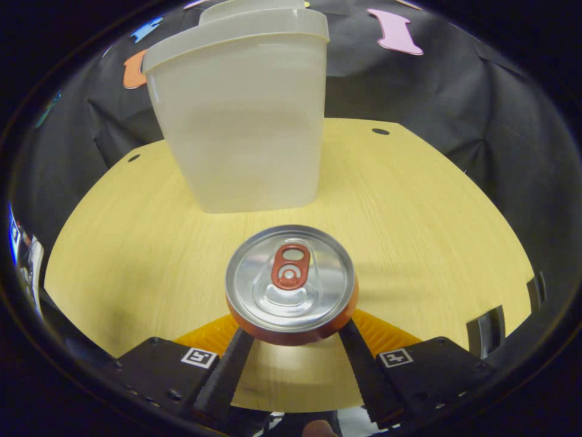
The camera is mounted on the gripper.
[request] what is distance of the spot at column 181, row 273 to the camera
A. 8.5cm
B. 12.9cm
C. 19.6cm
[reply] C
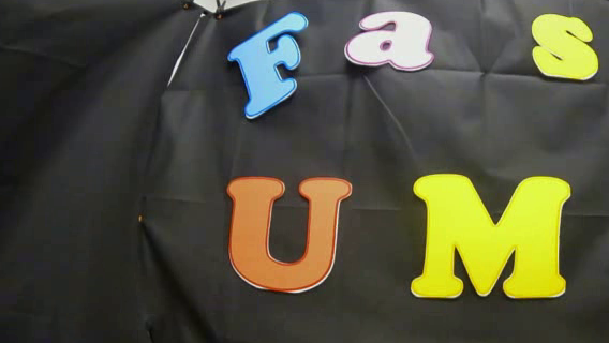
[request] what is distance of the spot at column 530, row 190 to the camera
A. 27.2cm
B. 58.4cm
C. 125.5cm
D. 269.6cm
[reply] B
